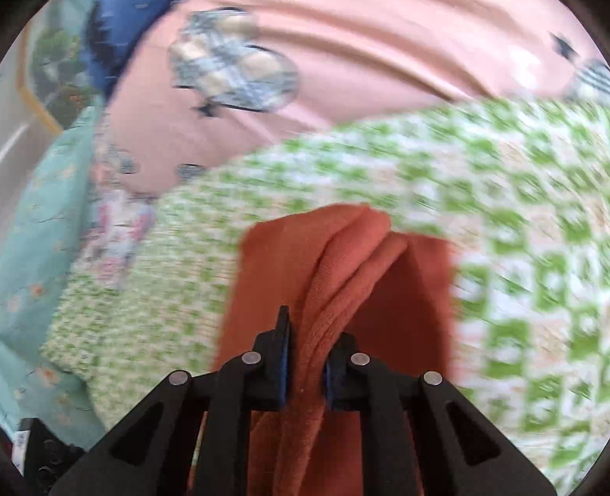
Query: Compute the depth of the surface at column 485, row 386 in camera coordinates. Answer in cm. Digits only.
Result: 11.8
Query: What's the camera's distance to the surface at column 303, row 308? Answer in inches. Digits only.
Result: 3.9
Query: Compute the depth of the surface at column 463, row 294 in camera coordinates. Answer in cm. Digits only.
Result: 16.0
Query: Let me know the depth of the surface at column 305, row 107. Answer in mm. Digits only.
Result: 292
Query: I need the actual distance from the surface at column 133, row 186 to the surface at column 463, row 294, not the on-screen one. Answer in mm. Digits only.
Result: 822
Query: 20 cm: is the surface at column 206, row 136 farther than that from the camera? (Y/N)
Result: Y
